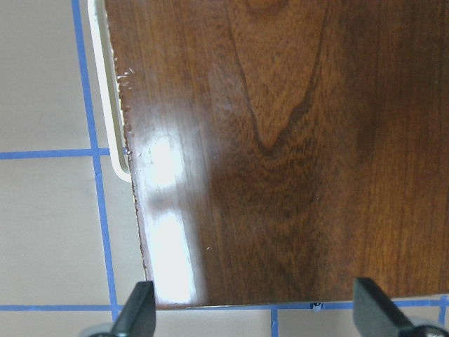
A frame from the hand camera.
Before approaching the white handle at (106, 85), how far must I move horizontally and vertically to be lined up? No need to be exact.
12 centimeters to the left / 12 centimeters up
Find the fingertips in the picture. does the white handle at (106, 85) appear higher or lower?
higher
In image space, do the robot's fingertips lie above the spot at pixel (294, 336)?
yes
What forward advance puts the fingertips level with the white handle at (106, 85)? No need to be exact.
13 centimeters
